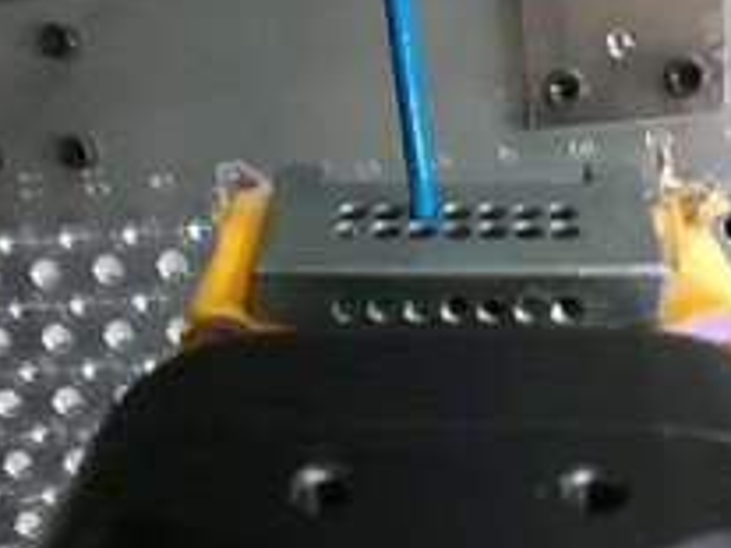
Q: Is the surface at 273,15 farther from the camera than the grey connector near 453,242, or is it the other way around?
A) the surface at 273,15 B) the grey connector near 453,242
A: A
Q: Give me the depth of the surface at 566,175.
A) 35.9 inches B) 20.1 inches C) 11.2 inches
A: C
Q: How far is the surface at 132,369 from where the picture was taken?
A) 25.9 inches B) 12.8 inches
A: B
